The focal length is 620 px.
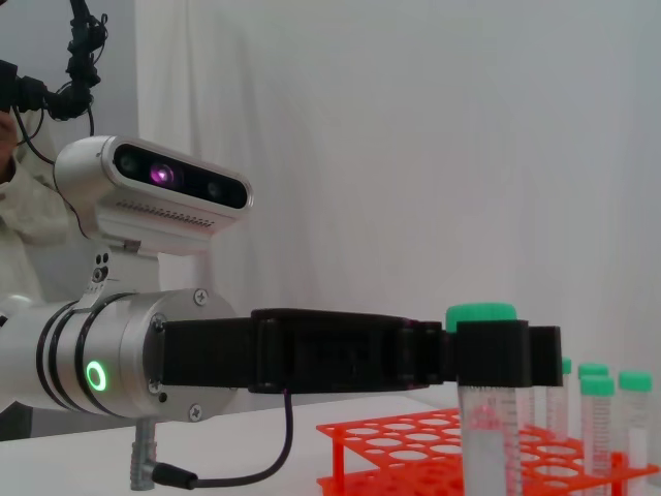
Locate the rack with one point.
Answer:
[398,455]

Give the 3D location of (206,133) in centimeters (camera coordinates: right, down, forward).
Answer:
(-26.0, -22.9, 124.1)

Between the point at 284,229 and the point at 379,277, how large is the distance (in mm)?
247

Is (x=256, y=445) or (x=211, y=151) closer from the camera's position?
(x=256, y=445)

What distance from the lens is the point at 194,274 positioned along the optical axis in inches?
44.65

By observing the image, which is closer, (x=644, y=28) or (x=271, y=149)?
(x=644, y=28)

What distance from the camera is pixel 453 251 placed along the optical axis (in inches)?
29.73

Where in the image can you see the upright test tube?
(484, 435)

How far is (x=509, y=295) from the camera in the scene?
68.5cm

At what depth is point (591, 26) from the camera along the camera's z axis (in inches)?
24.50

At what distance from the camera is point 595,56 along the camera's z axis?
0.62m

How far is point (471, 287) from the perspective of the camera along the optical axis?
0.73 metres

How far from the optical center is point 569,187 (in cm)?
63.4

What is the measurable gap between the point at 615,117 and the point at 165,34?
89.3 centimetres

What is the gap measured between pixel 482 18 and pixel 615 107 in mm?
215

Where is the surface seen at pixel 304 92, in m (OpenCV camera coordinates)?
(-0.054, -0.255, 1.019)

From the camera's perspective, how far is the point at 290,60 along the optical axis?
3.465ft

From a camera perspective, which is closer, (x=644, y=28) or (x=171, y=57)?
(x=644, y=28)

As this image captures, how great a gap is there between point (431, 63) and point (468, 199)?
19.1cm
